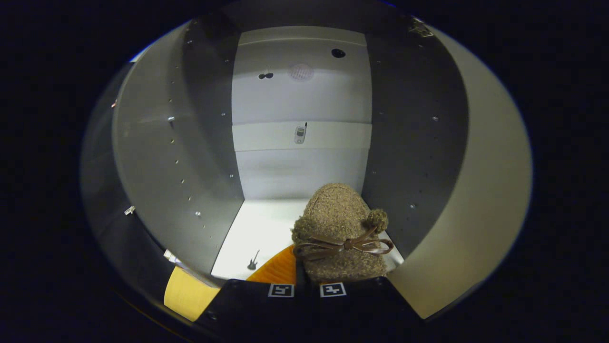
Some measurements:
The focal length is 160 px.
<question>Find a brown fuzzy shoe and give the pixel.</question>
<answer>(338, 224)</answer>
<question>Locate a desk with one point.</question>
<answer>Not in the image</answer>
<question>Estimate the distance from the camera to the white back wall. A rough figure will do. Don't use digits.</question>
<answer>Four hundred two millimetres</answer>
